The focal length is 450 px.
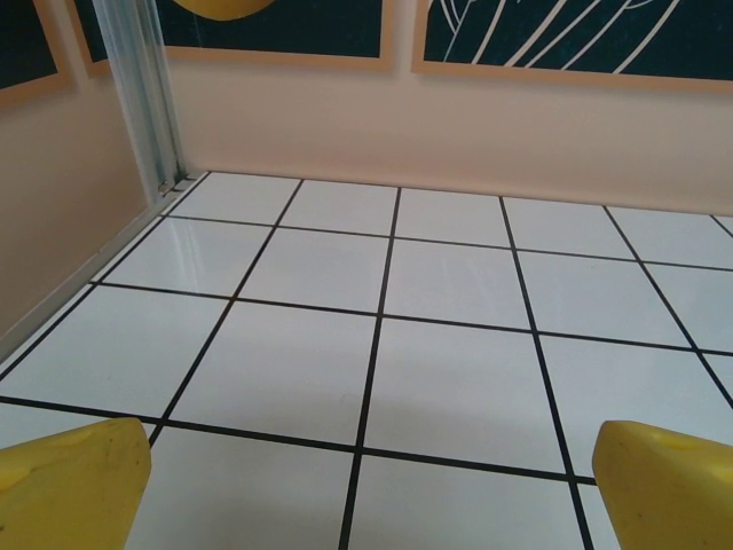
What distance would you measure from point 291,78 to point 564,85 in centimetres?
26.2

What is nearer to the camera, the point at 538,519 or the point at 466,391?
the point at 538,519

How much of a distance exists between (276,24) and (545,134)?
28.1cm

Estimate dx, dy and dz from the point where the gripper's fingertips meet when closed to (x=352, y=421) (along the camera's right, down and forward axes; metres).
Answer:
(-0.008, 0.039, 0.137)

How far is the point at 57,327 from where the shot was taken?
0.917 ft

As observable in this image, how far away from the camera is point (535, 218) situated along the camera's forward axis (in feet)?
1.36

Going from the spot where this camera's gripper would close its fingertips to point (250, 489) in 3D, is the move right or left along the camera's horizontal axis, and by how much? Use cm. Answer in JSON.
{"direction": "left", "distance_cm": 5.2}

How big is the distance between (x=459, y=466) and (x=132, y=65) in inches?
17.96

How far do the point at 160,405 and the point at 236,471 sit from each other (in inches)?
2.35

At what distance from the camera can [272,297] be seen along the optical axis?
31.0 centimetres

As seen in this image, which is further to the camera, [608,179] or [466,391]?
[608,179]

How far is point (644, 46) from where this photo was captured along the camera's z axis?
396mm

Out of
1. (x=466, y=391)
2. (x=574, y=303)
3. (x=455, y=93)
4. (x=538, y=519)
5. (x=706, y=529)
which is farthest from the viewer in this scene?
(x=455, y=93)

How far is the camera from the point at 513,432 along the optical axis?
0.23m

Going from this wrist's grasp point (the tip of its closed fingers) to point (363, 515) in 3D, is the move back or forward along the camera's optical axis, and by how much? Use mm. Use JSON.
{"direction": "forward", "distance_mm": 98}

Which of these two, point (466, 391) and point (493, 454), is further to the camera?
point (466, 391)

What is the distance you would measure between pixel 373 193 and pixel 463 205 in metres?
0.09

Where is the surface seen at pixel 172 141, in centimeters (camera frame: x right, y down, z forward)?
(-21.1, -14.9, 49.4)

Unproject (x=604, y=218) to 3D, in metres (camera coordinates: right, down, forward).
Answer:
(0.223, -0.055, 0.418)

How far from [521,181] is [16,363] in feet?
1.48

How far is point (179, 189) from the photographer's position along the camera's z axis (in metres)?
0.48

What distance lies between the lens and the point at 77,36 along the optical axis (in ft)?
1.26

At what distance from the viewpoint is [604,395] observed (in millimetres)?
249

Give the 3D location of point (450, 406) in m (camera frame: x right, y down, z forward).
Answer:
(0.046, 0.068, 0.240)

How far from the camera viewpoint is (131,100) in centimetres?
44.5

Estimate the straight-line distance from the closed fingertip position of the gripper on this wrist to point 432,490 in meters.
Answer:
0.13

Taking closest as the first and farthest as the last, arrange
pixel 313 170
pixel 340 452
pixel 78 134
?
1. pixel 340 452
2. pixel 78 134
3. pixel 313 170
